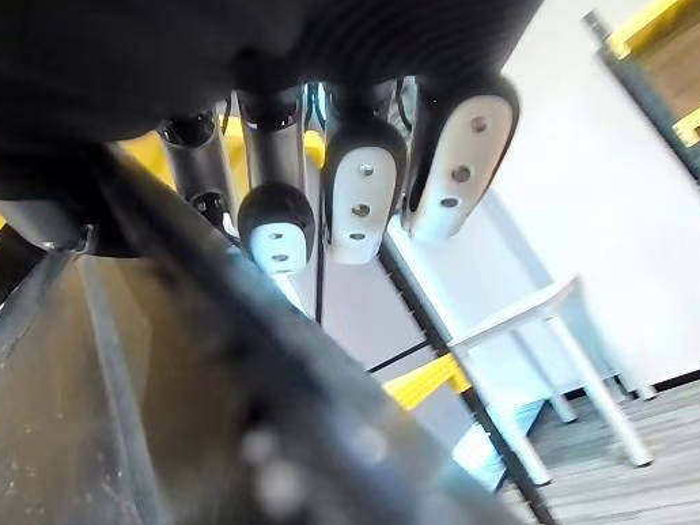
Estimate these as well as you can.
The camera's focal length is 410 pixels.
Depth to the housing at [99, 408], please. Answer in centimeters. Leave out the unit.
6.2
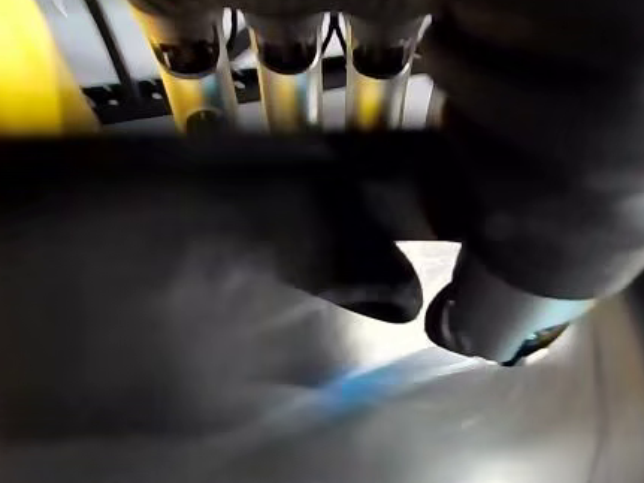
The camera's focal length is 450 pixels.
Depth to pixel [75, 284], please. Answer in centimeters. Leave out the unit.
11.6
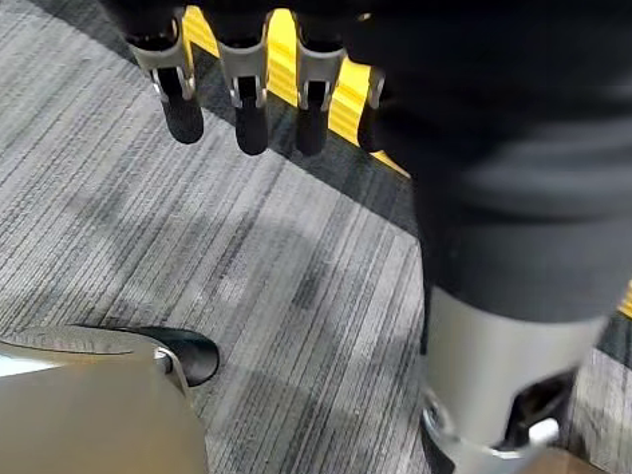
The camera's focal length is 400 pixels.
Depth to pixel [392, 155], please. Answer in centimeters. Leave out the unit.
6.7
